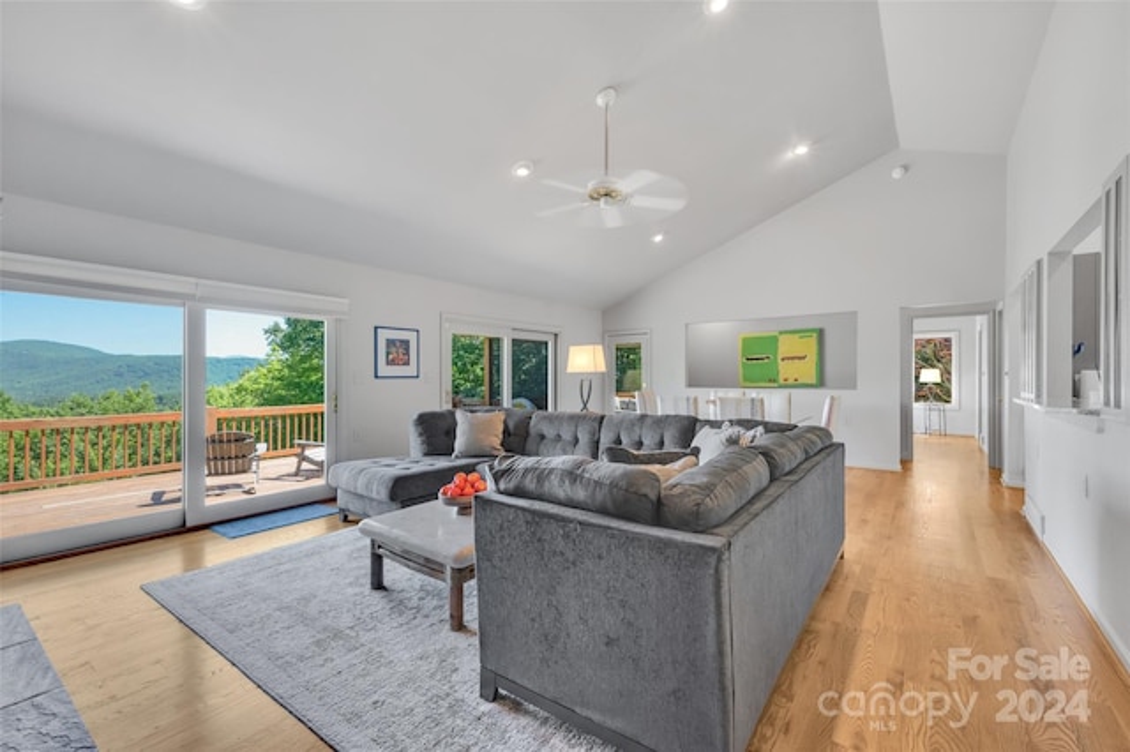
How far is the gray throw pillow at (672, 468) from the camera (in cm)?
205.5
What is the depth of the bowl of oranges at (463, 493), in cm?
279.9
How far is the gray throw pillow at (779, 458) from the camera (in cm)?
215.4
